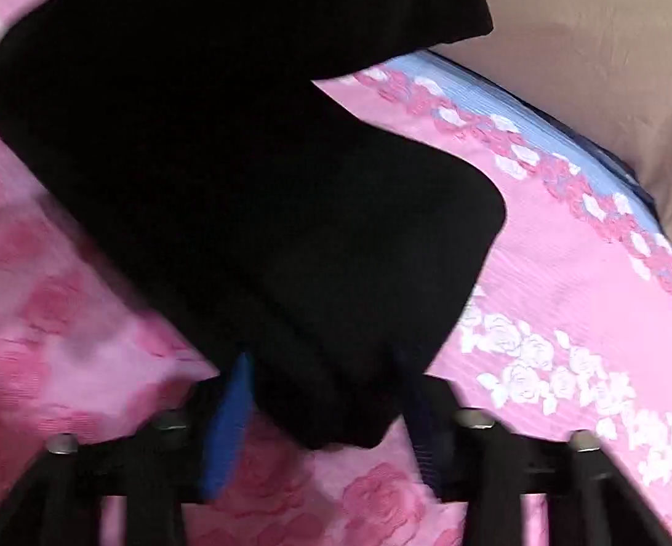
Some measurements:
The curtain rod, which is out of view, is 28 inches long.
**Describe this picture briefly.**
A black piece of fabric lies on pink floral bedding, with a gripper's two jaws reaching in at the bottom.

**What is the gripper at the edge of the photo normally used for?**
It is used for grasping and picking up objects.

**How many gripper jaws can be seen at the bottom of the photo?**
There are two gripper jaws.

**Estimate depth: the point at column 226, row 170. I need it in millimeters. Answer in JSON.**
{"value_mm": 153}

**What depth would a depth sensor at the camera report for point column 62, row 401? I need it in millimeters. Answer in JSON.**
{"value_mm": 104}

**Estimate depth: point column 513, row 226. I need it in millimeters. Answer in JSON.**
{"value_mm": 265}

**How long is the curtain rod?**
28 inches

